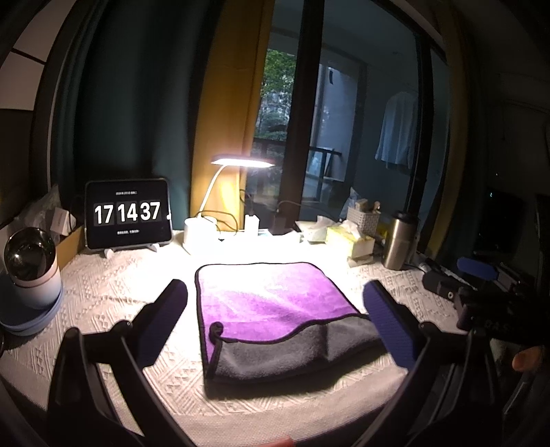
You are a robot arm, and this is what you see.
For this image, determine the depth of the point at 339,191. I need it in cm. 246.5
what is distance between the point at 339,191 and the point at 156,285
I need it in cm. 239.8
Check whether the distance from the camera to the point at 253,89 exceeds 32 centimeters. Yes
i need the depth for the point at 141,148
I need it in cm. 46.8
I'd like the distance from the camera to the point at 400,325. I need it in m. 0.072
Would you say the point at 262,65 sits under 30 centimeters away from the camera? No
